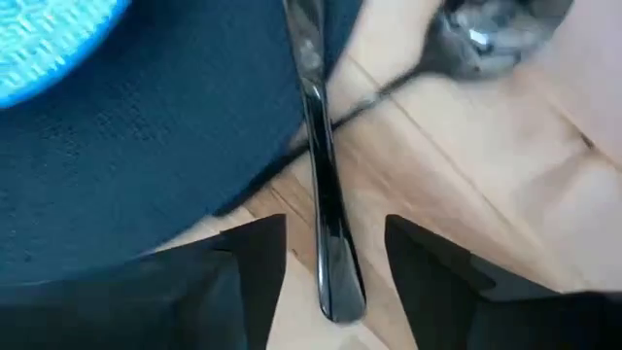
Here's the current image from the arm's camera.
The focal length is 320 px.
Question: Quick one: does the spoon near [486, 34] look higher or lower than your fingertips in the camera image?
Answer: In the camera image, the spoon near [486, 34] appears higher than the fingertips.

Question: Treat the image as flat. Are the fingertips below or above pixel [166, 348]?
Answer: In the image, the fingertips are above pixel [166, 348].

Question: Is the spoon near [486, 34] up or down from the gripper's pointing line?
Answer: Shift up.

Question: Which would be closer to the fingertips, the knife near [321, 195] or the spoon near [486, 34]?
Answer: Looks like the knife.

